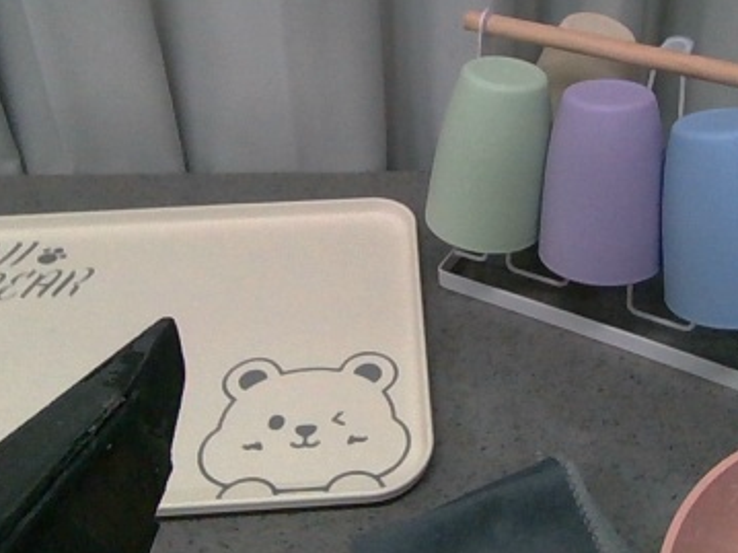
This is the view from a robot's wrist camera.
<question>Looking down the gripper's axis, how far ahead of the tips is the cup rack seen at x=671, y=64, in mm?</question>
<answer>The gripper's remaining advance to be level with the cup rack seen at x=671, y=64 is 373 millimeters.</answer>
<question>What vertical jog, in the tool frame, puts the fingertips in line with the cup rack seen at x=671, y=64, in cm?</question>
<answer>The TCP, moving up or down in the tool frame to center on the cup rack seen at x=671, y=64, needs to go 12.7 centimeters down.</answer>
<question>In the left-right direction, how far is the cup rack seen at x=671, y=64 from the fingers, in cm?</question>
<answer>The horizontal offset in the image from the tool tip to the cup rack seen at x=671, y=64 is 13.0 centimeters to the right.</answer>
